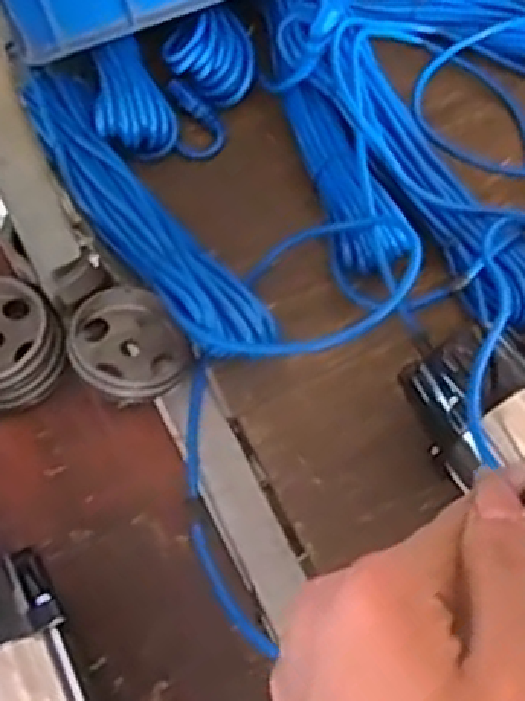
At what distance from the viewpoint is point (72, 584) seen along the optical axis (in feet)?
2.259

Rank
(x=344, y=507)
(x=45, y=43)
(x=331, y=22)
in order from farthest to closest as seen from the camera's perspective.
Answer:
(x=45, y=43) > (x=331, y=22) > (x=344, y=507)

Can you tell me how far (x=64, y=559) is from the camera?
697 millimetres

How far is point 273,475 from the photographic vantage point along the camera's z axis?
70.5 centimetres

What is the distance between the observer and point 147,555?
2.270 feet

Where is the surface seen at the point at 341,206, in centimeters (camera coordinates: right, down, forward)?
(6.2, -11.4, 75.4)

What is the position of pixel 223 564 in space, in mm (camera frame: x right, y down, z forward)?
(-26, 145, 674)

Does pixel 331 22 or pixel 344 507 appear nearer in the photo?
pixel 344 507

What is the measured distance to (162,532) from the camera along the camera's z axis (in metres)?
0.696

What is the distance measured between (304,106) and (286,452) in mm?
302

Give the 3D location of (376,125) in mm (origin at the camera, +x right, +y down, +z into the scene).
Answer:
(93, -183, 767)

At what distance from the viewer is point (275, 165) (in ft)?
2.869

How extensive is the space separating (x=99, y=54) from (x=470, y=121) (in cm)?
33.6

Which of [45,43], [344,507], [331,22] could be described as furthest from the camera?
[45,43]

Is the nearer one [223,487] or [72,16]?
[223,487]

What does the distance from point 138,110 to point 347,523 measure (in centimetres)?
39.5

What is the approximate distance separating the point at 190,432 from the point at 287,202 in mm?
259

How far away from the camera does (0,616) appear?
23.64 inches

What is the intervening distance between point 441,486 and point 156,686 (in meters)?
0.228

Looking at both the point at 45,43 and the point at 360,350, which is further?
the point at 45,43

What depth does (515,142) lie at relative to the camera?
83.0 centimetres

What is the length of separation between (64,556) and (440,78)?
51.6 cm

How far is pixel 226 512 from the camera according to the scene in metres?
0.687
